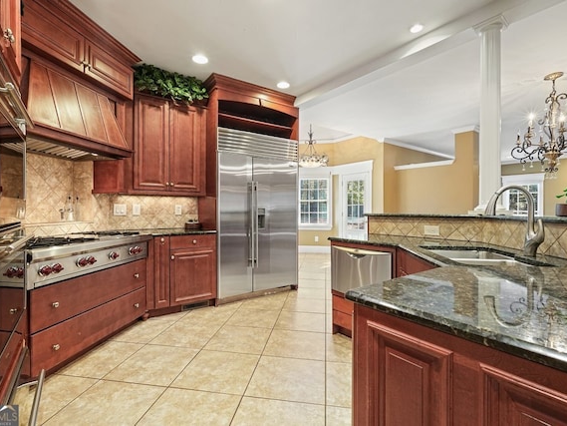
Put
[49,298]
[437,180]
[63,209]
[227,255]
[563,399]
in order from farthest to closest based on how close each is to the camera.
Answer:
[437,180], [227,255], [63,209], [49,298], [563,399]

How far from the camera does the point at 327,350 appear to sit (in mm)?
2285

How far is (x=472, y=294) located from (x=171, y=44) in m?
3.00

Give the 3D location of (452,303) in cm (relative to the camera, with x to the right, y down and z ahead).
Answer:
(48, 26, 82)

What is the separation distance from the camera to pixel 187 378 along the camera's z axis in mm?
1863

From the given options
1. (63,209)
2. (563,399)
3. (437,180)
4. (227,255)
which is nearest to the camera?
(563,399)

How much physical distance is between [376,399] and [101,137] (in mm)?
2749

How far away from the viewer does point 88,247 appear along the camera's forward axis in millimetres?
2086

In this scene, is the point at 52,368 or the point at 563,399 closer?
the point at 563,399

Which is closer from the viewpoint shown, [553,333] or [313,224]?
[553,333]

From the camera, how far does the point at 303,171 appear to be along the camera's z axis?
7401 mm

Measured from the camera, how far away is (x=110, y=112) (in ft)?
8.73

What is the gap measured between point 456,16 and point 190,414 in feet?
11.1

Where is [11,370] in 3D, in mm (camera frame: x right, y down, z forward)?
(-1084, 626, 1094)

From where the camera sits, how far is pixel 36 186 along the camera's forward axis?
2393 mm

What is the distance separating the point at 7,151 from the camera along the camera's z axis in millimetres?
1089

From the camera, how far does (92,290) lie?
7.04 ft

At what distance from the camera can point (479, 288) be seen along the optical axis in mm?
966

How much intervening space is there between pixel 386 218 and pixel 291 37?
190cm

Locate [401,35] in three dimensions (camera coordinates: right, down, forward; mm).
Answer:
(1047, -1588, 2585)

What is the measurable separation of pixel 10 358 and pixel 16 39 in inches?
59.7

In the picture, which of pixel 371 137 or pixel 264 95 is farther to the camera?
pixel 371 137

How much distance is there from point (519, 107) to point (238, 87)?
4354mm
